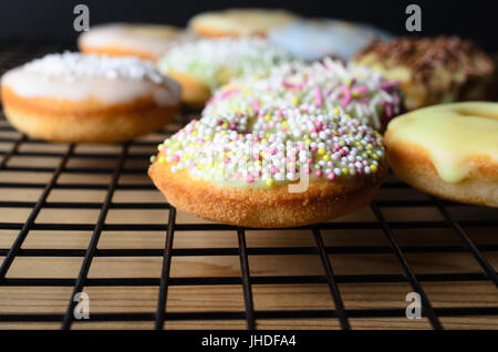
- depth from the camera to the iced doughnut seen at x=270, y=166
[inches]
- Approximately 10.1 in.
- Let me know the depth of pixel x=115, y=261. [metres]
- Approximately 0.273 m.
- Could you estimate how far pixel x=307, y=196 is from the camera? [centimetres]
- Approximately 25.7 cm.
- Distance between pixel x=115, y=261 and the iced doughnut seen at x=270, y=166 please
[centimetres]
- Approximately 6.0 cm.
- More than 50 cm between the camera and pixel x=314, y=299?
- Nope.
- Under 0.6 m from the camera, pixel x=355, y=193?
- Yep.
